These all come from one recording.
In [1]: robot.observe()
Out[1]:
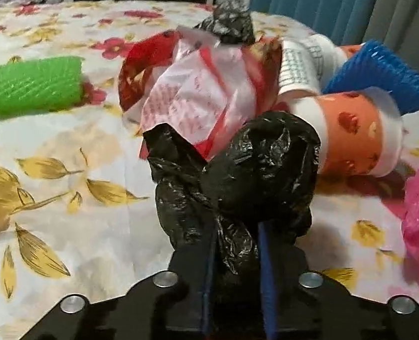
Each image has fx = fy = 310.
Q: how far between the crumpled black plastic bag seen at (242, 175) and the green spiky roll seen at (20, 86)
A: 22.1 cm
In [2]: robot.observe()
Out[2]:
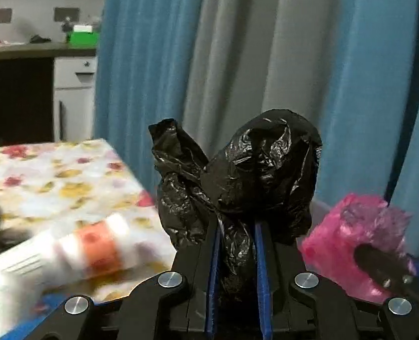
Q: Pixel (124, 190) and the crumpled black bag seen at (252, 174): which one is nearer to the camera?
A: The crumpled black bag seen at (252, 174)
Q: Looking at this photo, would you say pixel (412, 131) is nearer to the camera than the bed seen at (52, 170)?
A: Yes
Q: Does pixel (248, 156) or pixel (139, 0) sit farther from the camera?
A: Pixel (139, 0)
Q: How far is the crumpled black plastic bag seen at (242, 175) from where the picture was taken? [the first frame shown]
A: 10.9 cm
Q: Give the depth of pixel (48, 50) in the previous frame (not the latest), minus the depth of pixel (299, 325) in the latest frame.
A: 27.5 cm
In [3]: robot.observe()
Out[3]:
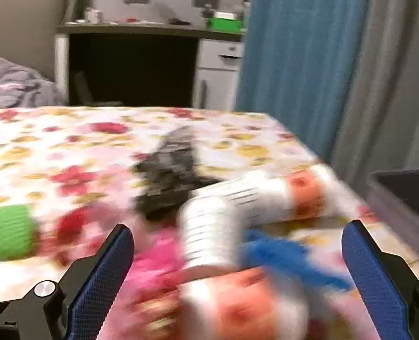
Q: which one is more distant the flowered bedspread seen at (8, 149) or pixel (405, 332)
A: The flowered bedspread seen at (8, 149)
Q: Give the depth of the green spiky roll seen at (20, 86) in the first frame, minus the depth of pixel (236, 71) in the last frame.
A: -124.8 cm
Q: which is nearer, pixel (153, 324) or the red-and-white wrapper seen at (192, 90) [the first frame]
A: Pixel (153, 324)
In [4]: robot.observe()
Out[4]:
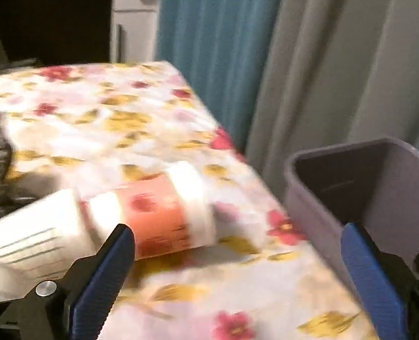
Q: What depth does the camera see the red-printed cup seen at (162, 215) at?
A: 20.3 cm
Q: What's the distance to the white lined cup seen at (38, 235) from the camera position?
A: 17.1 cm
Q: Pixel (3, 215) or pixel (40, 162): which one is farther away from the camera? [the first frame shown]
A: Pixel (40, 162)
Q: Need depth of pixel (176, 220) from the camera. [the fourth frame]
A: 20.5 cm
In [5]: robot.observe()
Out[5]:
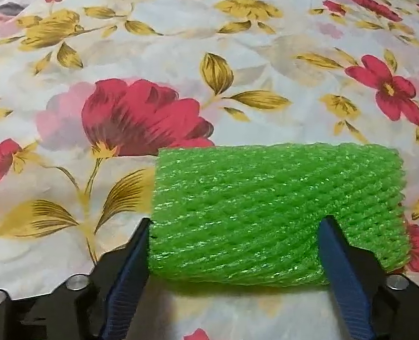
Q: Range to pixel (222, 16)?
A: 24.5 cm
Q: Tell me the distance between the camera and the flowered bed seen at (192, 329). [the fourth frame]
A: 19.2 cm
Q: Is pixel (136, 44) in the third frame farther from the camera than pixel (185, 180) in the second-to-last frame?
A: Yes
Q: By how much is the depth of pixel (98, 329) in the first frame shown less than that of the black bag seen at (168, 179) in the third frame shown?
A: 30.4 cm
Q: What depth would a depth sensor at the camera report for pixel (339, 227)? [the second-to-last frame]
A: 22.4 cm
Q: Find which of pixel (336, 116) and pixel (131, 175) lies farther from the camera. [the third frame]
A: Pixel (336, 116)
